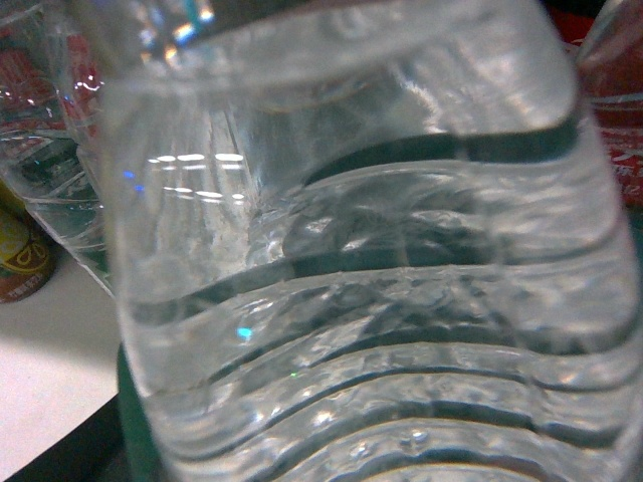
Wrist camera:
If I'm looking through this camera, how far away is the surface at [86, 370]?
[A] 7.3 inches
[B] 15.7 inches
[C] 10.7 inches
C
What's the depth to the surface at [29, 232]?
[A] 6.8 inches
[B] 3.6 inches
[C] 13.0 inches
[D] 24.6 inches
C
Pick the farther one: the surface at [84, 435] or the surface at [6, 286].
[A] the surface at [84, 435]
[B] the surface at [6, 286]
B
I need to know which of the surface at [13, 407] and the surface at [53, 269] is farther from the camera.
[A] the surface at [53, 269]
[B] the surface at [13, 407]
A
